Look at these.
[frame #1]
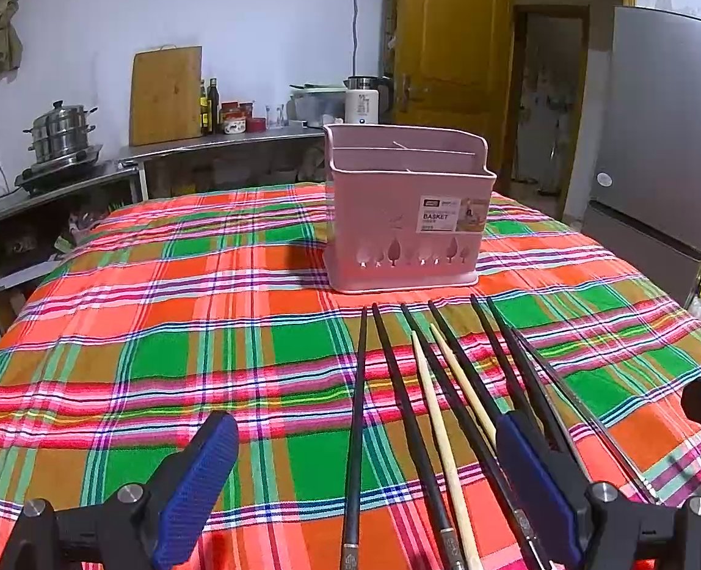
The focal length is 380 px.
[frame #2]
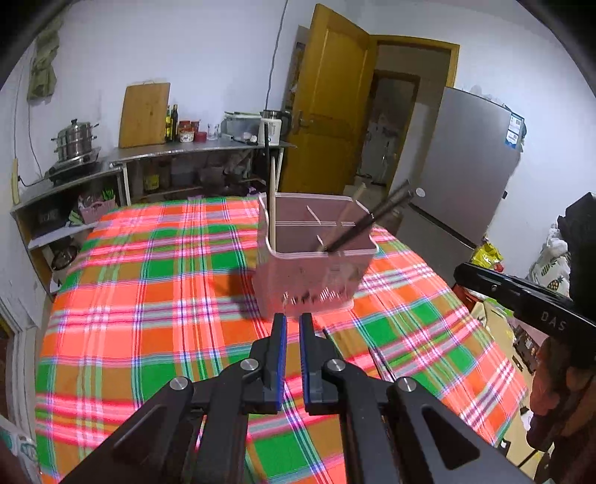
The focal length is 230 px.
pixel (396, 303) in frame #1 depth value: 319 mm
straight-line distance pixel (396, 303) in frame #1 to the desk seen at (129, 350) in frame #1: 223 mm
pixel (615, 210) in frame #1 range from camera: 1047 mm
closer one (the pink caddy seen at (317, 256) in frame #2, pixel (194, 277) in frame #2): The pink caddy seen at (317, 256) in frame #2
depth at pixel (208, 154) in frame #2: 1440 mm
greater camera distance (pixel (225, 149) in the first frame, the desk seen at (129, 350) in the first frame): Pixel (225, 149) in the first frame
